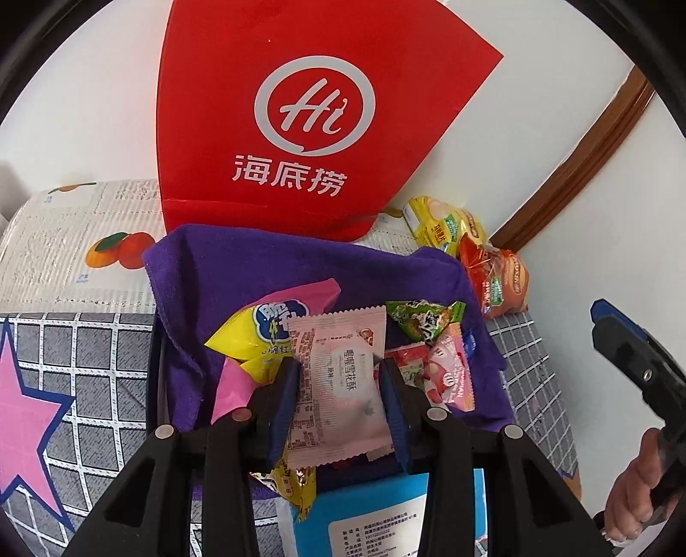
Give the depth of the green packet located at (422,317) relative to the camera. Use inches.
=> 9.5in
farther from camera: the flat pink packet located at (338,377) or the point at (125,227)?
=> the point at (125,227)
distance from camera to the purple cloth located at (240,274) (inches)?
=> 8.6in
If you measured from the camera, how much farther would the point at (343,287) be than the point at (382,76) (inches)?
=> 5.3in
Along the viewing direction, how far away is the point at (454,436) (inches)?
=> 2.6in
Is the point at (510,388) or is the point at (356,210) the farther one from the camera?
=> the point at (510,388)
